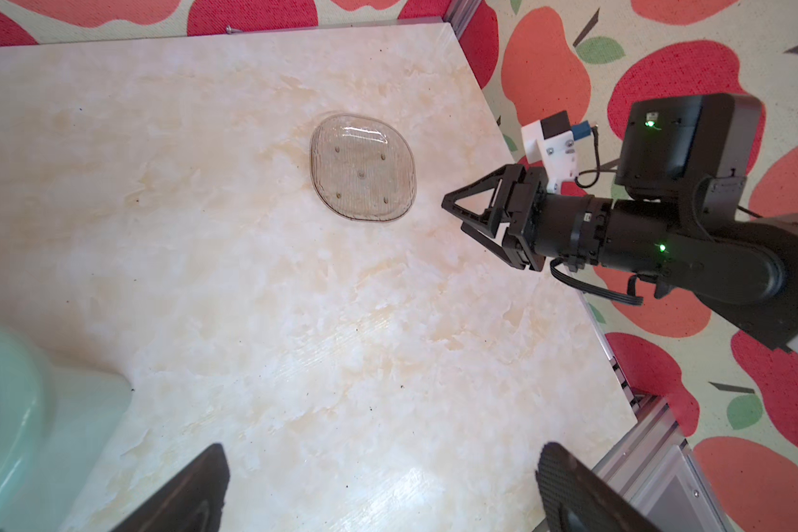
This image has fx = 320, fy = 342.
The lateral move that lines the hand up with the mint-green plastic bin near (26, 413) is 15 cm to the left.
Along the gripper's pointing direction, the mint-green plastic bin lies ahead of the fingertips by 4 cm.
